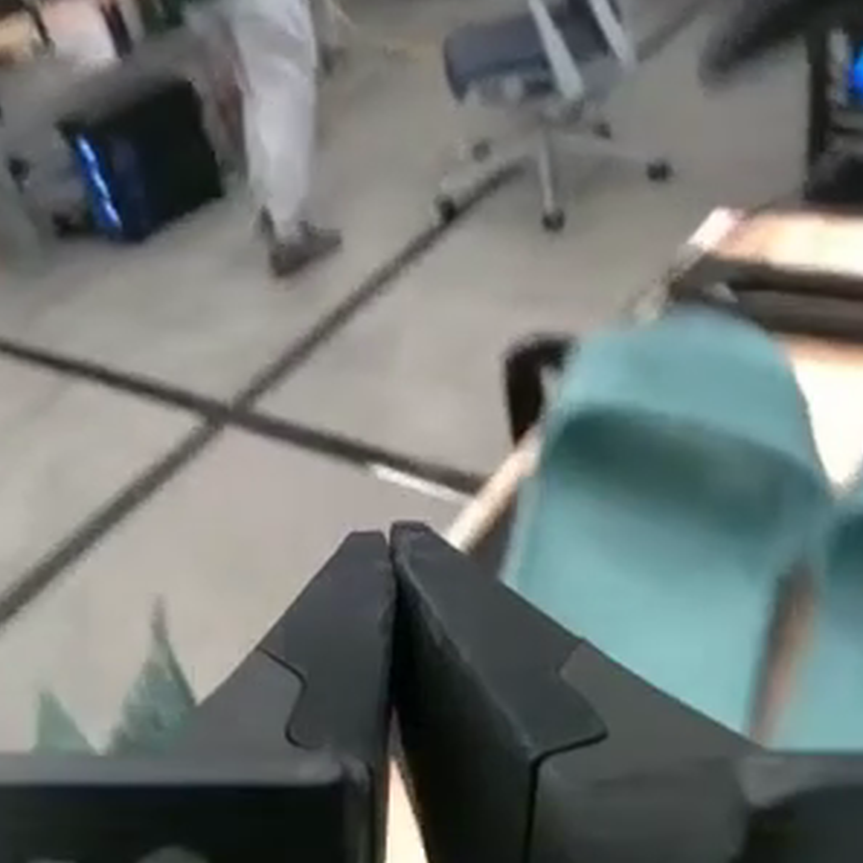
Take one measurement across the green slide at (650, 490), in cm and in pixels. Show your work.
Actual span ≈ 10.1 cm
Opposite edges: (541, 448), (806, 551)
Span in pixels = √((806 - 541)² + (551 - 448)²) = 284 px
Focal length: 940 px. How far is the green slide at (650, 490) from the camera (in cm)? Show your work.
Distance = focal length × actual span / span in pixels = 940 × 10.1 / 284 = 33.4 cm
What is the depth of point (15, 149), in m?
3.452
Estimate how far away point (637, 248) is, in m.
2.616
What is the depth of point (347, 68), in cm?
470.8
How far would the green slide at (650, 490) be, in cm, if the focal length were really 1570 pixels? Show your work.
Distance = focal length × actual span / span in pixels = 1570 × 10.1 / 284 = 55.8 cm
